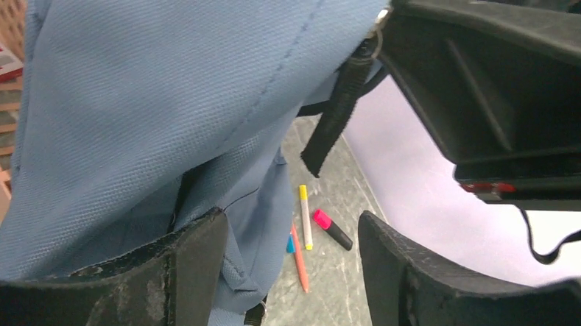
end effector to the small box at x=12, y=73 axial - 21.6 cm
distance, fingertips to the blue fabric at x=171, y=84 - 7.9 cm
lateral move to align with the small box at x=12, y=73 - left: 30.8 cm
